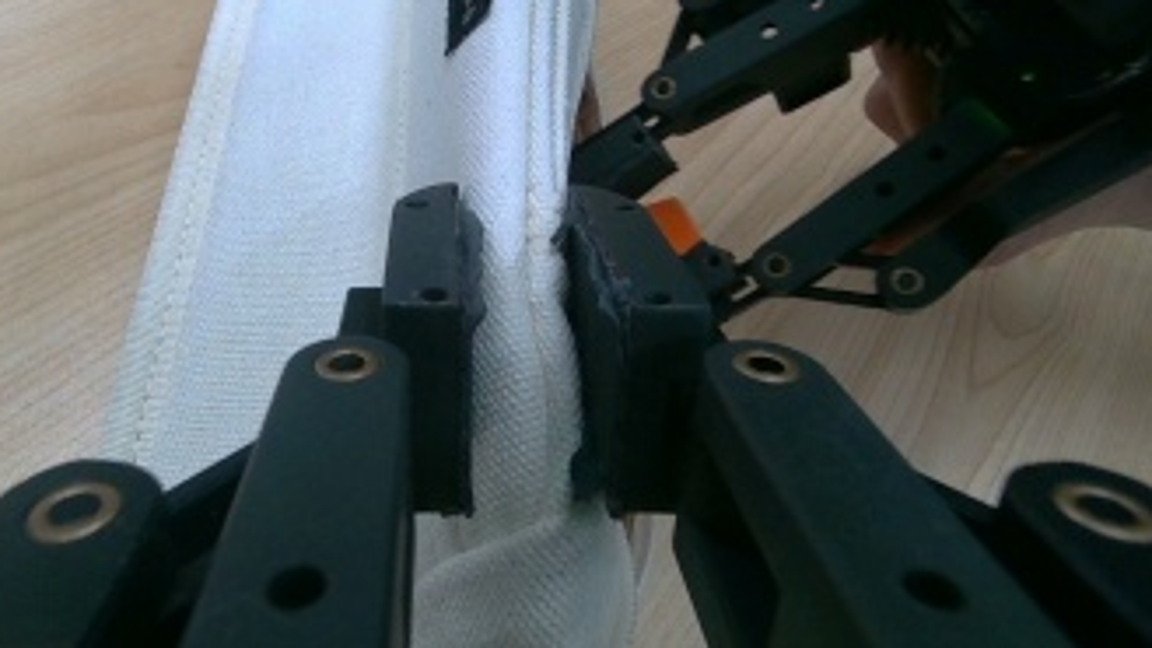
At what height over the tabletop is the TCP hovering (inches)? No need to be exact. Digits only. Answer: 3
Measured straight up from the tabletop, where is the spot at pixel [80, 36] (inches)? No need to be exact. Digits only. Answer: 0
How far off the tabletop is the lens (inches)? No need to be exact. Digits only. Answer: 7
